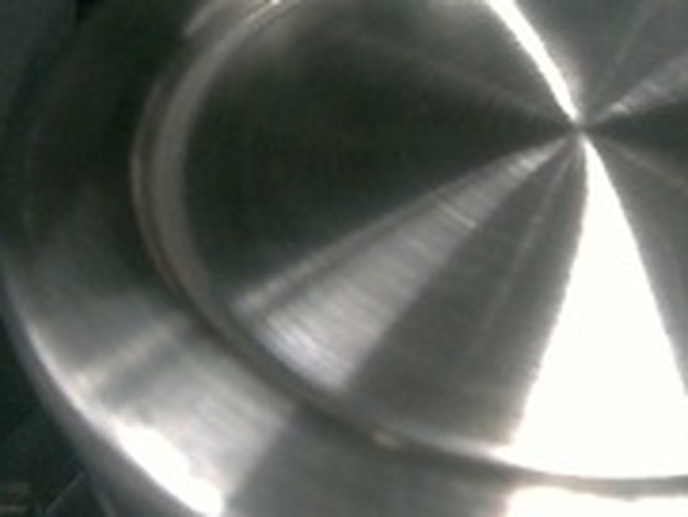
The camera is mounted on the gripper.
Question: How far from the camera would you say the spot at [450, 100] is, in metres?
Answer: Around 0.073 m.

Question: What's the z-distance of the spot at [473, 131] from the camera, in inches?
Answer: Around 2.8 in.

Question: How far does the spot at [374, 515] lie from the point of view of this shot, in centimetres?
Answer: Around 4.8 cm.

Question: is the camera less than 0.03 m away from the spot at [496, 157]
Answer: No.

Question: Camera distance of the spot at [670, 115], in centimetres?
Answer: Around 7.0 cm.

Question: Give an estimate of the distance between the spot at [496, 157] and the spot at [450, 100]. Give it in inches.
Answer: Around 0.3 in.

